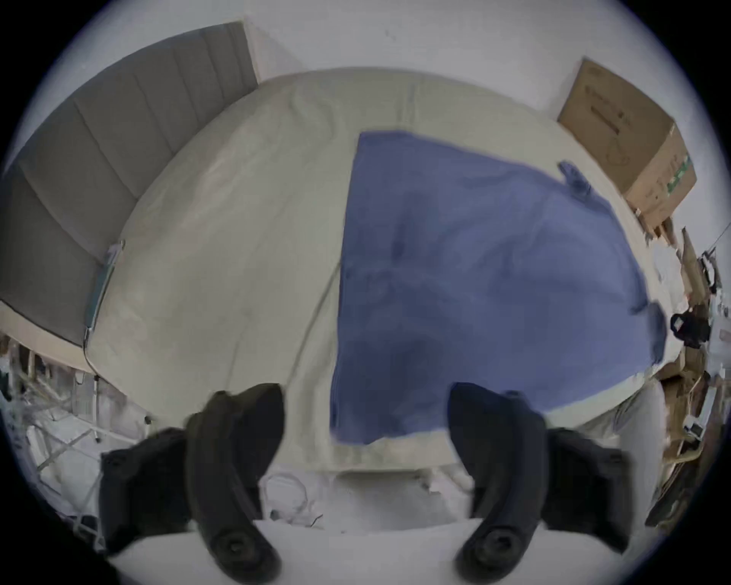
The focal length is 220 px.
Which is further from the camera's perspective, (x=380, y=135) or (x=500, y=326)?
(x=380, y=135)

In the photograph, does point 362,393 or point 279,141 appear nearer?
point 362,393

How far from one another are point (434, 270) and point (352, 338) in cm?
9.6

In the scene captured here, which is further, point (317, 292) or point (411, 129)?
point (411, 129)

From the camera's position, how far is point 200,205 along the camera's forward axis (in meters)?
0.234

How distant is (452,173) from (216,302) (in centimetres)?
32.5

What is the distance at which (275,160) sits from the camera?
0.266m

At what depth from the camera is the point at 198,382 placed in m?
0.151

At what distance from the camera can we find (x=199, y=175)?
0.265 metres

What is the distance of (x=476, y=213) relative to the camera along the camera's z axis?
22.2cm

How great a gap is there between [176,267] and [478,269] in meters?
0.340

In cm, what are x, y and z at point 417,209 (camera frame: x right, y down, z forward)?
(5.6, -9.1, 21.9)

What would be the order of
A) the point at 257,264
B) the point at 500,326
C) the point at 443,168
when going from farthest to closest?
the point at 443,168 > the point at 257,264 > the point at 500,326

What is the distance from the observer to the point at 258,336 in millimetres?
171

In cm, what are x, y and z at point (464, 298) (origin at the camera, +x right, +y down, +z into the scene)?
(8.8, 0.5, 18.2)

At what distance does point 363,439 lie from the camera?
0.142 metres

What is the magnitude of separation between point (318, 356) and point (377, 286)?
7.7 cm

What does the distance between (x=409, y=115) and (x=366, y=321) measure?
1.381 ft

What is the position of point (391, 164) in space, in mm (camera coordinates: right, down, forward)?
(35, -174, 257)

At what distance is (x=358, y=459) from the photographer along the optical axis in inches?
5.49

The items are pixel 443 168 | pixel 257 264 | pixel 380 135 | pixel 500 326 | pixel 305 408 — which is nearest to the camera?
pixel 305 408

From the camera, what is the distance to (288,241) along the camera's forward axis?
20.8cm
